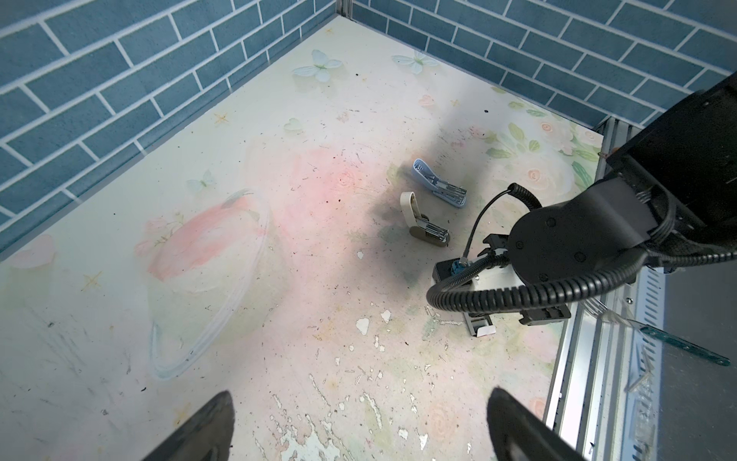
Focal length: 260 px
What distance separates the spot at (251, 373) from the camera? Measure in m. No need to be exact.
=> 0.32 metres
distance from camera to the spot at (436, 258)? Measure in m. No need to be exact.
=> 0.41 metres
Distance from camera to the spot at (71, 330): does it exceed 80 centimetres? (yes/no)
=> no
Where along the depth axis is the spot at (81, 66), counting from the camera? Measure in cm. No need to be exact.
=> 35 centimetres
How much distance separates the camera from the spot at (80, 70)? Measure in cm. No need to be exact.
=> 36 centimetres
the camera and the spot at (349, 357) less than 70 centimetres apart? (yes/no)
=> yes
